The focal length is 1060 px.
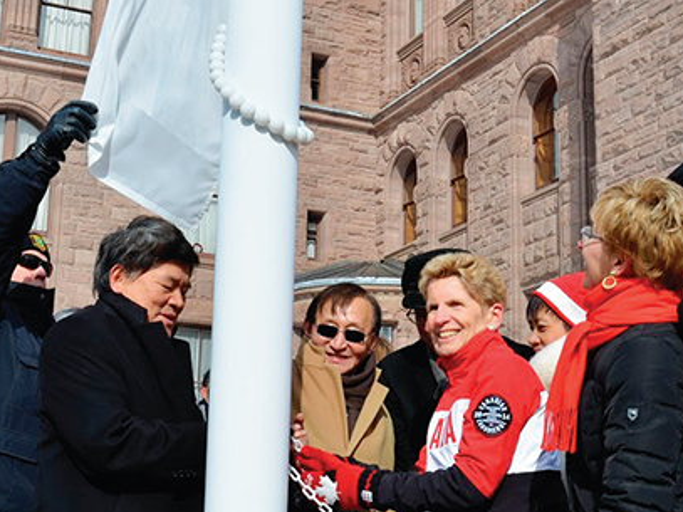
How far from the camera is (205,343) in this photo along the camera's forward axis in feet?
66.9

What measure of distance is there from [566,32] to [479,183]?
3.12 meters

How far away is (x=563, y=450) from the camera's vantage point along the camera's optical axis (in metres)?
2.75

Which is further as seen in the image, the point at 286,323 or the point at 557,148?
the point at 557,148

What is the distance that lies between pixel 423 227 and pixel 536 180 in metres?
3.38

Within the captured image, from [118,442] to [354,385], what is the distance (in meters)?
1.25

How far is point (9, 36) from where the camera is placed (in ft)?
66.1

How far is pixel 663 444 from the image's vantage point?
2.43 m

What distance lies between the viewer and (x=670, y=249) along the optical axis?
105 inches

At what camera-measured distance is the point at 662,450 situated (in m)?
2.42

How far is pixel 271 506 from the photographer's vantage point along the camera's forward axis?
205 cm

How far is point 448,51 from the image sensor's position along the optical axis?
802 inches

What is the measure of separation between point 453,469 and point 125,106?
53.9 inches

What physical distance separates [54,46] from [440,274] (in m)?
18.7

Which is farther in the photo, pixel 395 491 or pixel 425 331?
pixel 425 331

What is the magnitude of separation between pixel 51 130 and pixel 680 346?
1832mm

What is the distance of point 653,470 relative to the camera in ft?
7.89

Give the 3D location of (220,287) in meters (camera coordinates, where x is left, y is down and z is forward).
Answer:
(0.24, 0.06, 2.12)

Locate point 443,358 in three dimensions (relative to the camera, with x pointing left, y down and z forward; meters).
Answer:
(-0.33, 0.33, 3.37)

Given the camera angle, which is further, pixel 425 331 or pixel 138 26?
pixel 425 331

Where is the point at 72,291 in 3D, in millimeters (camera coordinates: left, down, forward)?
(4936, 652, 19460)

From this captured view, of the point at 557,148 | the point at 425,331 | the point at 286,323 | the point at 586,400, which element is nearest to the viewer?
the point at 286,323

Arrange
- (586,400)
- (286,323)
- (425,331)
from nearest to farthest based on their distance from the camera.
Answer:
(286,323)
(586,400)
(425,331)
